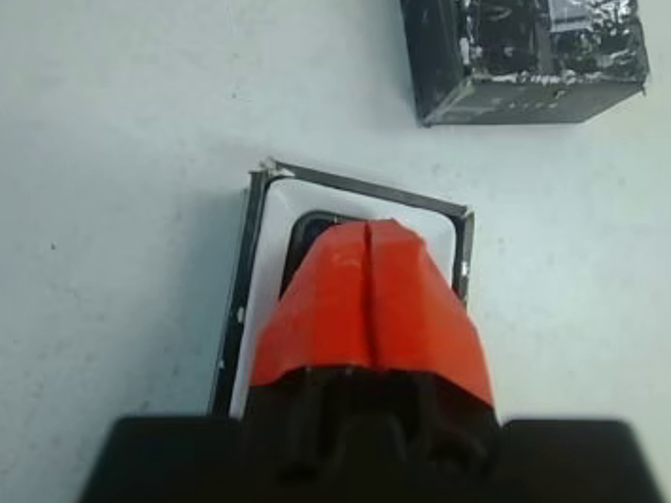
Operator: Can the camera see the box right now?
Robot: yes
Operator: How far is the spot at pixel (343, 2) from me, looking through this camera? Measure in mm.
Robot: 150 mm
